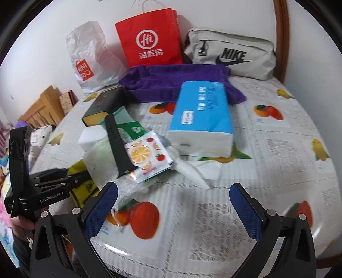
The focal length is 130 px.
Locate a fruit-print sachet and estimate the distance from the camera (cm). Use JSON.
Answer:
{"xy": [147, 156], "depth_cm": 17.4}

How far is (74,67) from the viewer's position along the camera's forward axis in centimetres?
38.2

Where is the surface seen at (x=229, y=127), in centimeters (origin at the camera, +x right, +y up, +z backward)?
(7.3, 2.3, -16.1)

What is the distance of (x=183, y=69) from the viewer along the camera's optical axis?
0.422 m

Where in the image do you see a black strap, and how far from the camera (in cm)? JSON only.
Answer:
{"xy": [117, 141], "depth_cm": 18.5}

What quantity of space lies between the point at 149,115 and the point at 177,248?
0.867ft

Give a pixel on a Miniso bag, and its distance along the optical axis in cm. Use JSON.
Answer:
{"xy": [91, 58], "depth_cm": 34.8}

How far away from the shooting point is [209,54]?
369 millimetres

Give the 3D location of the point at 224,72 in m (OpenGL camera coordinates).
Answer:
(0.165, 0.237, -0.361)

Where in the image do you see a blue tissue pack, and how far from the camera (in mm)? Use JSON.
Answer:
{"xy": [201, 115], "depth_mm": 177}

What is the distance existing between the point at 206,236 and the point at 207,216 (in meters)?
0.026

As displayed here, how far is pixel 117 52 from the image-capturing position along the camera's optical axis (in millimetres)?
484

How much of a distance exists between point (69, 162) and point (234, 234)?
0.353 meters

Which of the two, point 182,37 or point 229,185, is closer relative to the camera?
point 229,185

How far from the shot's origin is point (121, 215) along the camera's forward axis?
0.158m

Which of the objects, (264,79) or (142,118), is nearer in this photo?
(142,118)

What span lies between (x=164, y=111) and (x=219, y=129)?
170mm

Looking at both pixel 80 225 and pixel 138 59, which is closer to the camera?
pixel 80 225

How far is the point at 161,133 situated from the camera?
252 millimetres

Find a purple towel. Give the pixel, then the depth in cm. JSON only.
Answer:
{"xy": [177, 79], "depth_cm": 39.9}

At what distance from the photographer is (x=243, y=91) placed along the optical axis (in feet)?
1.026

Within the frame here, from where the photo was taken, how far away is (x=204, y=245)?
119 mm
